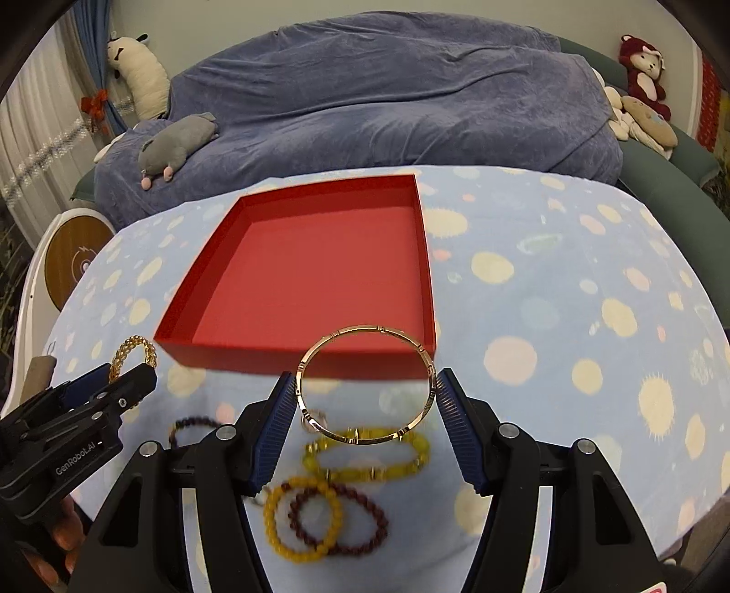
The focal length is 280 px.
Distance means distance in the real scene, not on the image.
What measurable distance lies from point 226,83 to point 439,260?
1473mm

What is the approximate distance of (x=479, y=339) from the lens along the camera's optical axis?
223mm

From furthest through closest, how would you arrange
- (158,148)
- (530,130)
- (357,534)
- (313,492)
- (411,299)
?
1. (158,148)
2. (530,130)
3. (411,299)
4. (313,492)
5. (357,534)

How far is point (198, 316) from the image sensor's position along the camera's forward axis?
10.62 inches

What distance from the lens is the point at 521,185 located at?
1.219 ft

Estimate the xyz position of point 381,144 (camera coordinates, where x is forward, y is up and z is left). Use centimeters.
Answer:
(75.6, 49.2, -4.4)

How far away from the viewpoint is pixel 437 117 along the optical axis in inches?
30.14

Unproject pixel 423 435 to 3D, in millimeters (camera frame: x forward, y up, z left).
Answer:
(182, -91, -40)

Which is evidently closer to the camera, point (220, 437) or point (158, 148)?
point (220, 437)

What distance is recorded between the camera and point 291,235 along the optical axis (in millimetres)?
346

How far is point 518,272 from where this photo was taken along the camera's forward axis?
10.37 inches

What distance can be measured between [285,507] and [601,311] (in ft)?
1.099

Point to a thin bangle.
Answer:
[361,330]

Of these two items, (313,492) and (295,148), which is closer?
(313,492)

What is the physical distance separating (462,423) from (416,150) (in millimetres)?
855

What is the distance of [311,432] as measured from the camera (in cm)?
19.4

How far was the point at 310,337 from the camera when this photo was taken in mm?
245

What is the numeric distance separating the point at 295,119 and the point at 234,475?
4.012 ft
